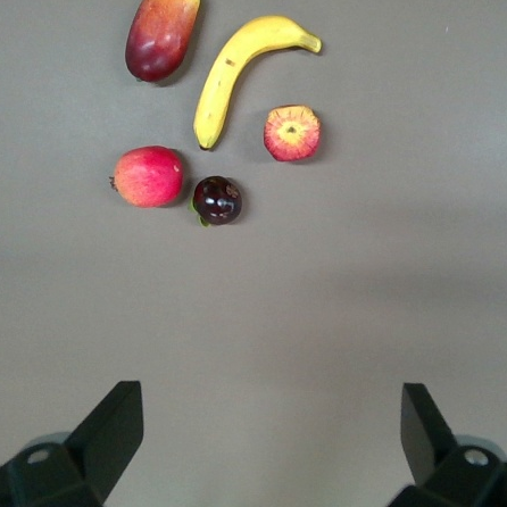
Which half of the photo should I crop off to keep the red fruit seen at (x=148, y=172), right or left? right
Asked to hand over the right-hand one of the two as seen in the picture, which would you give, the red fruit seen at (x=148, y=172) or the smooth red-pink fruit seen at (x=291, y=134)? the smooth red-pink fruit
